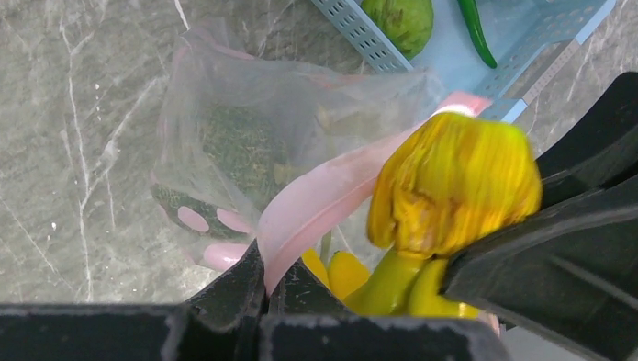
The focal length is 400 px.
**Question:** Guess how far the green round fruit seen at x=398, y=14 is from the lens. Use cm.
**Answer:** I'd say 36.1 centimeters.

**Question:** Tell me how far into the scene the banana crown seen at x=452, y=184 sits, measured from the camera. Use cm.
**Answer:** Roughly 11.5 centimeters from the viewpoint.

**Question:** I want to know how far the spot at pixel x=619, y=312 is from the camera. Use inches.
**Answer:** 5.5 inches or so.

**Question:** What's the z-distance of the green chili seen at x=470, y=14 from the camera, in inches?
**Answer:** Roughly 17.5 inches from the viewpoint.

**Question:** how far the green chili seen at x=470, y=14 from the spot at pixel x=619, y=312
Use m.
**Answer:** About 0.385 meters apart.

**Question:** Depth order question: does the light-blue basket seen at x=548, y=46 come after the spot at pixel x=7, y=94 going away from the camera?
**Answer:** yes

